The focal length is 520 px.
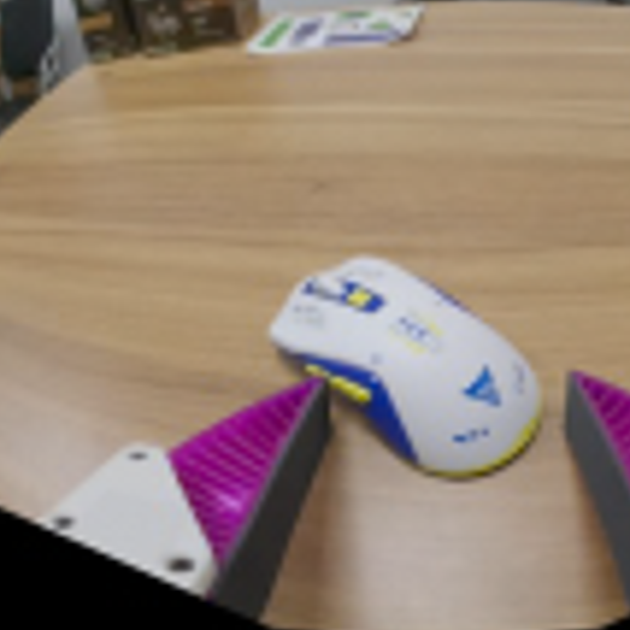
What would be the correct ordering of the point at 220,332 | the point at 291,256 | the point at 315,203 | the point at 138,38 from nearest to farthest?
the point at 220,332, the point at 291,256, the point at 315,203, the point at 138,38

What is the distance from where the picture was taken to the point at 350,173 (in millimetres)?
334

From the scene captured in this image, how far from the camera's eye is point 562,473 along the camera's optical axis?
0.17m

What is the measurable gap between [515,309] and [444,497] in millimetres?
99

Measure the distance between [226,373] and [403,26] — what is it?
17.94 inches

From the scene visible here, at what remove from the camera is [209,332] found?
0.27 metres

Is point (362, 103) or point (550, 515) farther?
point (362, 103)

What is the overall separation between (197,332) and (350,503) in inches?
4.80

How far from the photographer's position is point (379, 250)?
0.28 m

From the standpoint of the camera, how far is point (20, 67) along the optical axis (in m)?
1.92

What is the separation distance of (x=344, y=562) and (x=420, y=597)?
0.099 ft

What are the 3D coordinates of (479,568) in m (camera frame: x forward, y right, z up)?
(0.161, 0.050, -0.094)

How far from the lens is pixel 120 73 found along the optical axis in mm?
599

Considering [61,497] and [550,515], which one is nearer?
[550,515]

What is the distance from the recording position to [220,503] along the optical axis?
106mm

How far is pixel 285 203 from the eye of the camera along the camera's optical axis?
1.070ft

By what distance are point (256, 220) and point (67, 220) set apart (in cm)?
16.9

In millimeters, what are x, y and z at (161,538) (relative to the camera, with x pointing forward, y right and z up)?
(87, -31, -44)

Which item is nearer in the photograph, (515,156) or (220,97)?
(515,156)

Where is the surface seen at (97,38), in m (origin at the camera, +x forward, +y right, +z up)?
(0.631, -0.345, 0.368)

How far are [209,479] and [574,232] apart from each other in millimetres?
230

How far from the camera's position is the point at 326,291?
0.23 meters

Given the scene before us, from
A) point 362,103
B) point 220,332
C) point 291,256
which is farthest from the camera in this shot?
point 362,103
